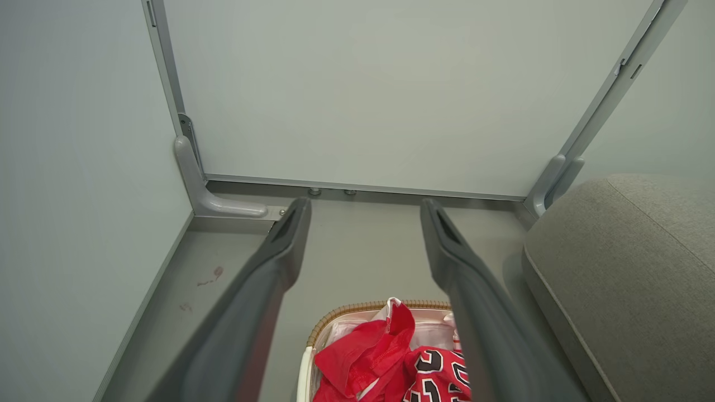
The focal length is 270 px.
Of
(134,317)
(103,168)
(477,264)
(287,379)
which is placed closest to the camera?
(477,264)

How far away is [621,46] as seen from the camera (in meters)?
0.582

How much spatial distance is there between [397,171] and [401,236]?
180 millimetres

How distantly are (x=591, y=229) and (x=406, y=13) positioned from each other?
20.31 inches

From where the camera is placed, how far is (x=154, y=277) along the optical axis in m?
0.450

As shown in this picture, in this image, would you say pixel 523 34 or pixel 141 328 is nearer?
pixel 141 328

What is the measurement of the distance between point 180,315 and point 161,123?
351 mm

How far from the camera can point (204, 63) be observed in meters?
0.528

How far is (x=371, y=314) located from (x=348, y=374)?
0.322 feet

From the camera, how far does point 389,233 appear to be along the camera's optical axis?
747 millimetres

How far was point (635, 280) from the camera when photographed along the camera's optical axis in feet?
1.253

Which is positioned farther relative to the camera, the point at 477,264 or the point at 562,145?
the point at 562,145

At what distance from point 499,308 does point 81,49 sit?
1.416 ft

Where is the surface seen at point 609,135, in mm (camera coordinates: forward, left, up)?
(727, -698, 156)

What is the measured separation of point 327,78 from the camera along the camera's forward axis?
570mm

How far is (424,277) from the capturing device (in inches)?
25.48

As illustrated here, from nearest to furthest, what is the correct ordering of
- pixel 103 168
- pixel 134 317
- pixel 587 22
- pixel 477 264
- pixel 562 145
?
pixel 477 264
pixel 103 168
pixel 134 317
pixel 587 22
pixel 562 145

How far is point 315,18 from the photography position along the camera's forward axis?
0.498 meters

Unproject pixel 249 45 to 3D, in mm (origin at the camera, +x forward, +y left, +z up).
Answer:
(516, 210, 282)

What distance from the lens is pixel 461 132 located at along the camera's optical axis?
68.4 cm

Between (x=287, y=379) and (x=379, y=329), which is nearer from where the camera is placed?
(x=379, y=329)

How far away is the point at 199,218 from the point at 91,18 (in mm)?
488

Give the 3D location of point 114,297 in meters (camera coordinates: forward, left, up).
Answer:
(0.355, 0.334, -0.146)
